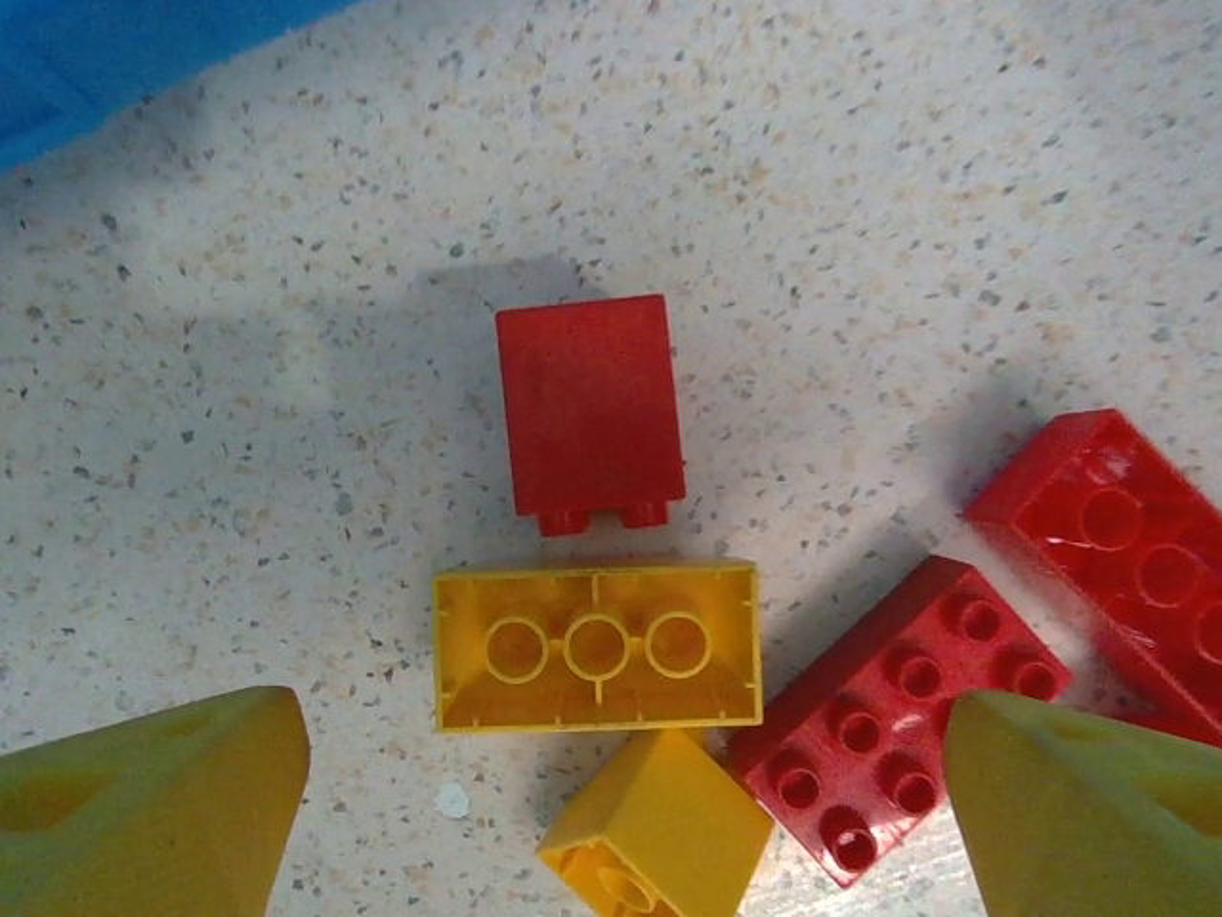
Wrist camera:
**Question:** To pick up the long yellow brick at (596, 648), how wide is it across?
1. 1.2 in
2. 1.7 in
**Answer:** 1

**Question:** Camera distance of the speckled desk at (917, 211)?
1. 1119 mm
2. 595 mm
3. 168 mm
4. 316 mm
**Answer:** 3

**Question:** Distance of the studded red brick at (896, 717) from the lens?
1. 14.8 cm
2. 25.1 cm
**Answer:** 1

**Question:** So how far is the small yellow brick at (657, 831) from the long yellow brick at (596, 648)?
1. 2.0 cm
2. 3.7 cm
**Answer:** 2

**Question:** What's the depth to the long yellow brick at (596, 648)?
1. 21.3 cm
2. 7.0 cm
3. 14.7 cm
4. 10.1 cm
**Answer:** 3

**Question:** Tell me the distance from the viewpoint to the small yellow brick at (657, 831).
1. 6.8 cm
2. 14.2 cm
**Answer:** 2

